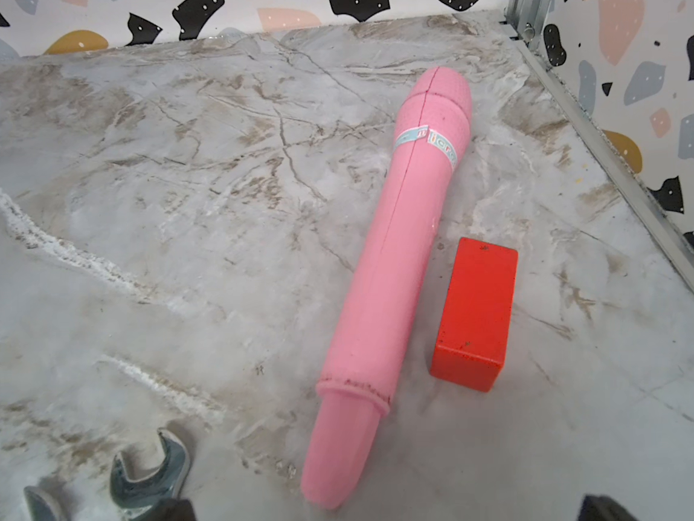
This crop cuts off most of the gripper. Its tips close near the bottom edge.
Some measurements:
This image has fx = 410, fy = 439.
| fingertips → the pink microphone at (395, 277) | 9.9 centimeters |
